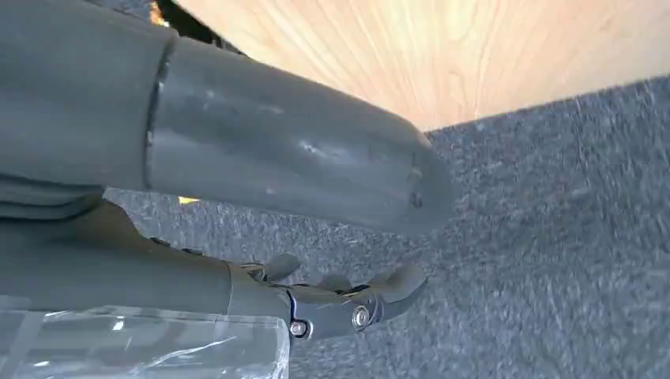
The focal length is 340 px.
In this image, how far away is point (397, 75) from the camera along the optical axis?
0.407 metres

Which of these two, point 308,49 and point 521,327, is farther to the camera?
point 521,327

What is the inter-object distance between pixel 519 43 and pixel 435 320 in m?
0.525

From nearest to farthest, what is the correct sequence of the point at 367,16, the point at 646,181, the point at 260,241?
the point at 367,16 → the point at 646,181 → the point at 260,241

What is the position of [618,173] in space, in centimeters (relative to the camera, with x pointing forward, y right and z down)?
(60.5, 50.6, -3.3)

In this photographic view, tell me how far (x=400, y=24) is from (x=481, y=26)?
8.9 cm

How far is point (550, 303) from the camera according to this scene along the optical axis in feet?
2.062

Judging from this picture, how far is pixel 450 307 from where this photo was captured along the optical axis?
0.680 meters

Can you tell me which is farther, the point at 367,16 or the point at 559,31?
the point at 559,31

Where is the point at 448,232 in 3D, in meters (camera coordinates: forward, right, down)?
(0.684, 0.226, 0.081)

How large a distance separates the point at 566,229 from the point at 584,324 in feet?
0.572

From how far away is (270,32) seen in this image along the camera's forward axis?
282mm

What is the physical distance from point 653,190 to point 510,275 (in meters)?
0.280

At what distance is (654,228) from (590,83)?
278mm

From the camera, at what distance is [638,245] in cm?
59.3

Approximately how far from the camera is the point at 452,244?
2.238 ft

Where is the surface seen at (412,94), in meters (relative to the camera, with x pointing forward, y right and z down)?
(0.475, 0.106, -0.136)

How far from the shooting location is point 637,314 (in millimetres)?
590

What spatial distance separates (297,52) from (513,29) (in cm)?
22.3

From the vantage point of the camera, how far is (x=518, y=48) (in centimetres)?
39.4

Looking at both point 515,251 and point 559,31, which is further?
point 515,251

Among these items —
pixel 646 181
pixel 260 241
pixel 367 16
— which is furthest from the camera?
pixel 260 241

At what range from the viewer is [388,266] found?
718 millimetres
